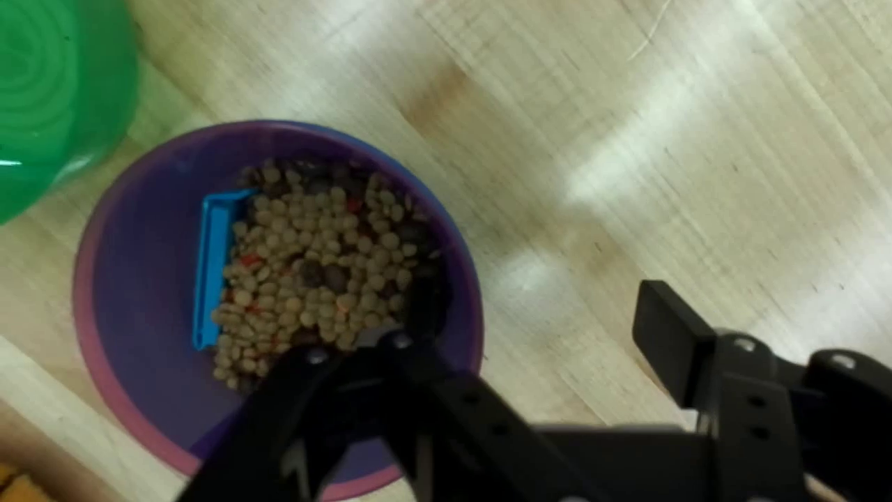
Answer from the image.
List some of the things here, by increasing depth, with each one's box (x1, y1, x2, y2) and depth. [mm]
purple bowl: [72, 121, 483, 501]; 167 mm
green plastic cup: [0, 0, 137, 224]; 179 mm

